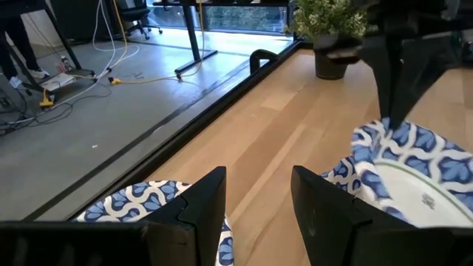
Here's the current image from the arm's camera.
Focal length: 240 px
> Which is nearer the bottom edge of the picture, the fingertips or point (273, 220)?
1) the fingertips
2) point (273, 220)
2
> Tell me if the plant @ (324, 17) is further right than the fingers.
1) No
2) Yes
2
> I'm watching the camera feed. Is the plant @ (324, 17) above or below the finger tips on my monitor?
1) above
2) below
1
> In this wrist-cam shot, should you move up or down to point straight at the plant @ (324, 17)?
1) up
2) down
1
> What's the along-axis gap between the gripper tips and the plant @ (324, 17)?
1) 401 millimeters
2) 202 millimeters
1
